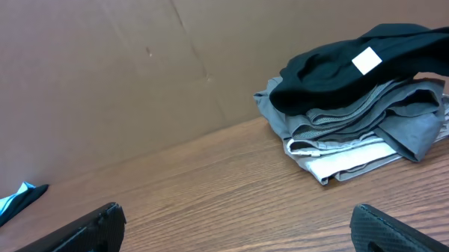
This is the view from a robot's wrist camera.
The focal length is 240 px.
The picture puts the small white tag at pixel [367, 60] at a depth of 306 millimeters.
The grey garment at pixel [408, 99] is at a depth of 314 millimeters.
For alignment with the small white tag at pixel [367, 60], the direction of travel is right.
The gripper's remaining advance to be level with the black garment at pixel [325, 83] is 249 millimeters.
